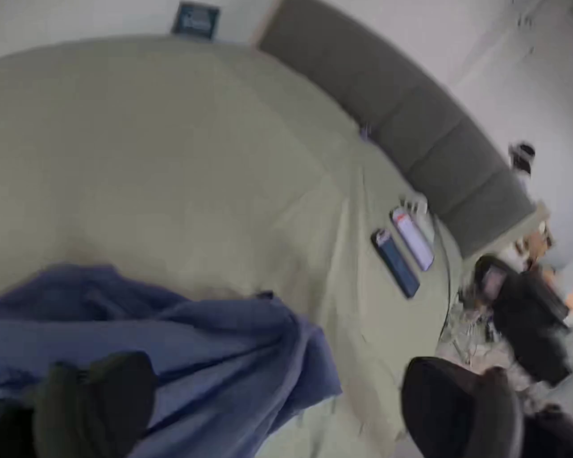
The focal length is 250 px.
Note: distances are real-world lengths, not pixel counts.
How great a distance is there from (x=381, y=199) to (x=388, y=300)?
26.4 cm

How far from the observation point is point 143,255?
0.244 metres

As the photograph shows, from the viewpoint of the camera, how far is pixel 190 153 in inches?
14.12

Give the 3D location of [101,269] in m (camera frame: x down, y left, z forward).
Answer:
(0.036, 0.174, 0.196)

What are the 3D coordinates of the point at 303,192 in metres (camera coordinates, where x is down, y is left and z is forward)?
(-0.064, -0.030, 0.443)

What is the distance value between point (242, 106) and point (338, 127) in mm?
278

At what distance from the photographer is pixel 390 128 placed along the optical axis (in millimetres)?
683

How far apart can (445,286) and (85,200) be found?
75.6 centimetres

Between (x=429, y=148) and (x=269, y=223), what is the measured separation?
55.8 cm

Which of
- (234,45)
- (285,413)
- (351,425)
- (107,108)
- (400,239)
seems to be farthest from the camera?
(234,45)

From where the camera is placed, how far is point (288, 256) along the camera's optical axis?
1.151ft

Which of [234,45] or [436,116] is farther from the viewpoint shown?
[234,45]

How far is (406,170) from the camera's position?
0.693m

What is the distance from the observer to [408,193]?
0.675 metres

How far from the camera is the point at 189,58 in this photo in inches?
21.50

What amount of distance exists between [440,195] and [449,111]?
245 mm

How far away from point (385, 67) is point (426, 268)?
58.9 centimetres

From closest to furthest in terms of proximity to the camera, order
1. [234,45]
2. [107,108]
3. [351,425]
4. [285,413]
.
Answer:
[285,413] → [351,425] → [107,108] → [234,45]

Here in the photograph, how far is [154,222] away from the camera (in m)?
0.271

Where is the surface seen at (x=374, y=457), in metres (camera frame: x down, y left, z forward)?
(0.314, -0.125, 0.240)

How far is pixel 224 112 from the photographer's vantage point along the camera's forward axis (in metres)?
0.461

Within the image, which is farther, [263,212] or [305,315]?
[263,212]

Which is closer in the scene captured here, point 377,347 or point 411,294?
point 377,347
